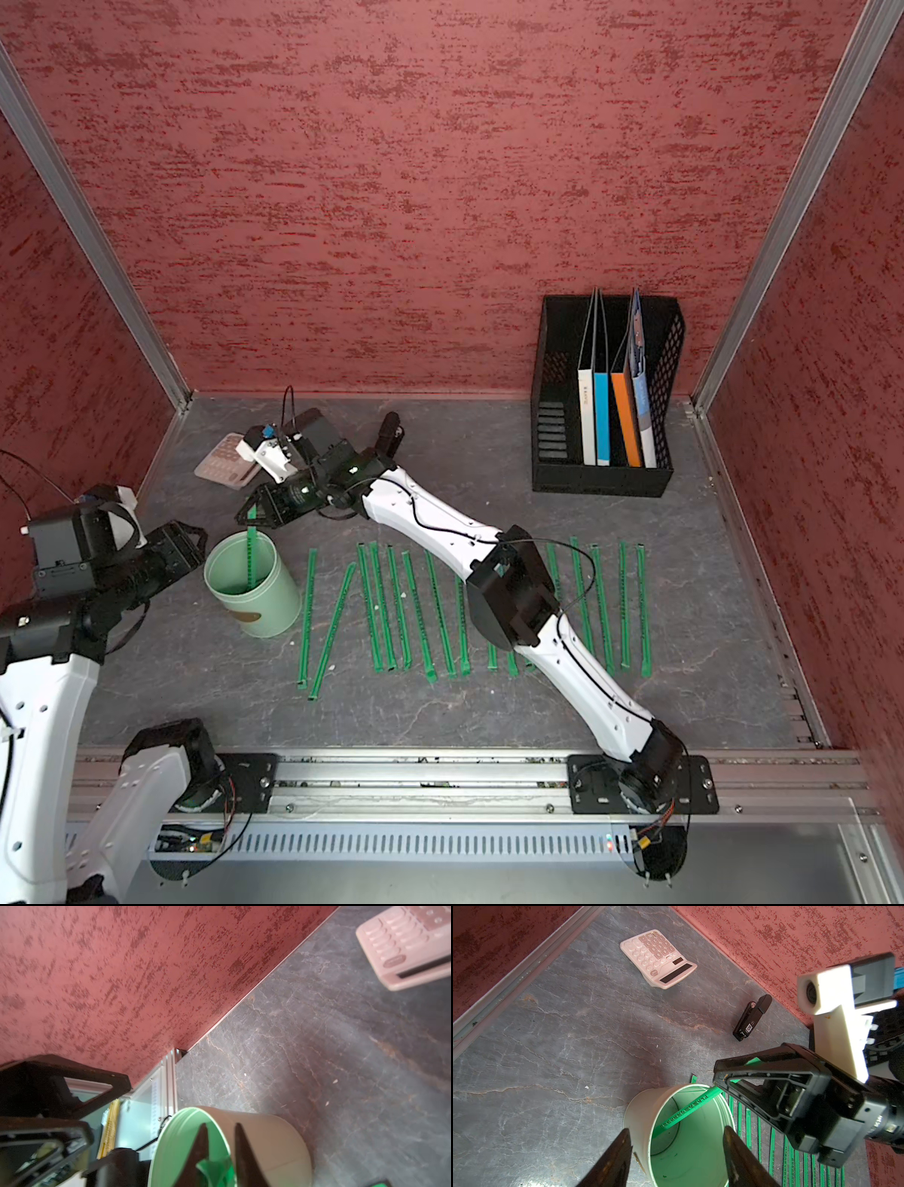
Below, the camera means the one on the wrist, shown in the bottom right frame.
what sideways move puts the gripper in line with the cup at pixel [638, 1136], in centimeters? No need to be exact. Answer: 4 centimeters left
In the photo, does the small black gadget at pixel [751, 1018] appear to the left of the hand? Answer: no
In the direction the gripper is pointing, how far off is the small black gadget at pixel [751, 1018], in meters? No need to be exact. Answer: 0.35 meters
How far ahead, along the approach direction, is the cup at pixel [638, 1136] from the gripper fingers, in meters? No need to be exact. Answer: 0.04 meters
